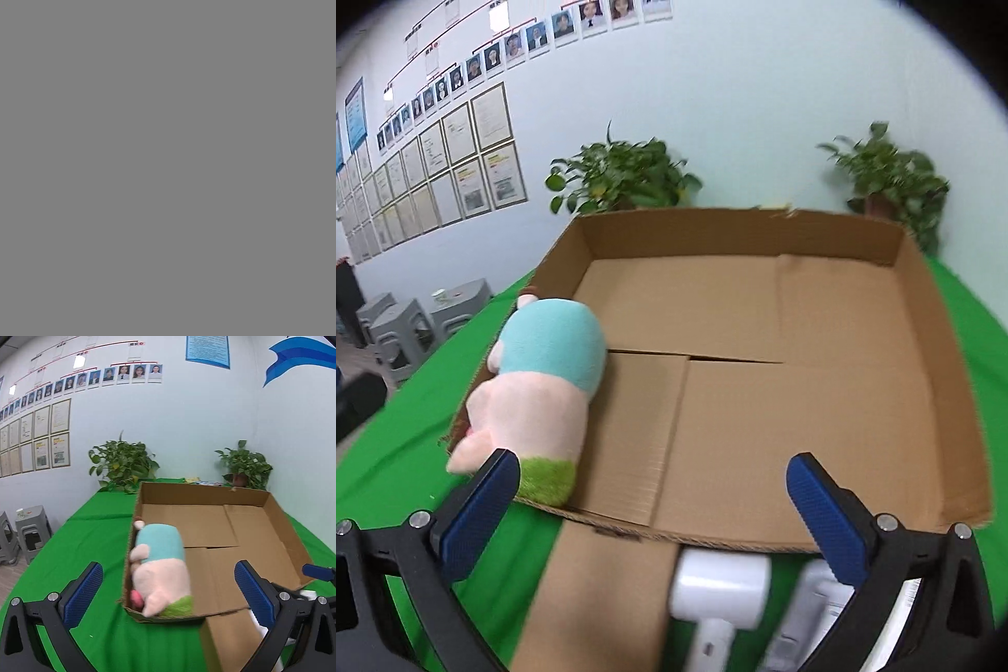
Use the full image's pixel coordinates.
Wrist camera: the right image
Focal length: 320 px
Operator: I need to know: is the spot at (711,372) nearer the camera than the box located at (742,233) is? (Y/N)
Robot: Y.
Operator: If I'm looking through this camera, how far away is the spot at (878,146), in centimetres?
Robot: The camera is 72.7cm from the spot at (878,146).
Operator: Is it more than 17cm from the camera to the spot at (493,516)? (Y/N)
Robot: N.
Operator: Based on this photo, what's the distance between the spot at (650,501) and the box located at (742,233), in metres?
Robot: 0.326m
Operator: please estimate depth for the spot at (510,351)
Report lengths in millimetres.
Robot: 236mm or so.
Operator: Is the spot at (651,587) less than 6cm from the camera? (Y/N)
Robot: N.
